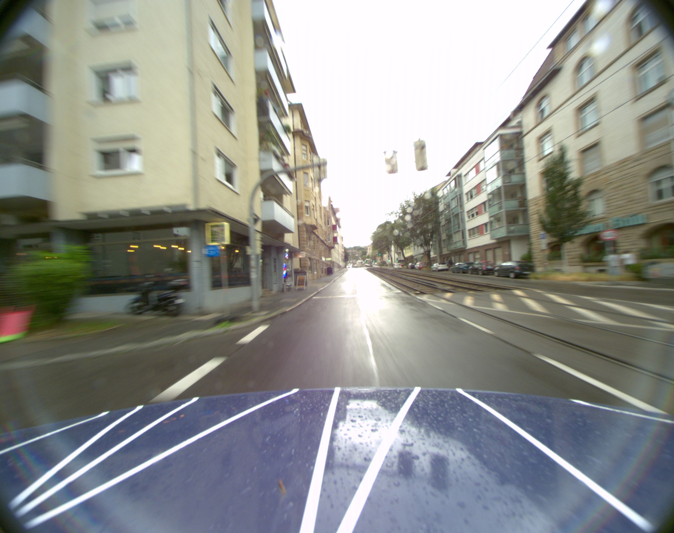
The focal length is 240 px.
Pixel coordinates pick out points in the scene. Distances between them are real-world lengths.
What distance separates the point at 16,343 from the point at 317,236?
29478 mm

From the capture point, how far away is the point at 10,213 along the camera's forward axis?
8.75 meters

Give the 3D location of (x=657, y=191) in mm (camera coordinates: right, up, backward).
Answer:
(20990, 5068, -15550)

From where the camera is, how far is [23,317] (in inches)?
265

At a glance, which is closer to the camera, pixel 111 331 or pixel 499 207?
pixel 111 331

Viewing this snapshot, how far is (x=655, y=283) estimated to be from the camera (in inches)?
463

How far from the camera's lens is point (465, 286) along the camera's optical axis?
17.6 meters

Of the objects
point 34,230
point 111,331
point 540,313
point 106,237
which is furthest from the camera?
point 106,237

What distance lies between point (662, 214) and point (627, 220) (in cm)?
156

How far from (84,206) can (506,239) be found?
3454cm

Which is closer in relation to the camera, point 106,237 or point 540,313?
point 540,313

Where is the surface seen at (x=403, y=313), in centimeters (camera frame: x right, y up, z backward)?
(243, -167, -889)

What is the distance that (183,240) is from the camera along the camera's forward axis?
993 centimetres

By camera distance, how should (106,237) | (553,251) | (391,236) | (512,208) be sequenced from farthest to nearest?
(391,236), (512,208), (553,251), (106,237)

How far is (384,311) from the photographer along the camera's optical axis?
30.9ft

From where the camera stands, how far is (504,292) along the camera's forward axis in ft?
43.7

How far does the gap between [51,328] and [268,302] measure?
24.4ft

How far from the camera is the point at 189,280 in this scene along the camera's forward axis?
834cm

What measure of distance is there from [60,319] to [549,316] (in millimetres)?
13065

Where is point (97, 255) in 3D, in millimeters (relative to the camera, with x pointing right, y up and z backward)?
(-9735, 565, -9571)

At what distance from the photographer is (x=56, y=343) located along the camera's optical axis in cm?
558

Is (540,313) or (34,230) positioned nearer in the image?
(540,313)

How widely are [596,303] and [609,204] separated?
518 inches
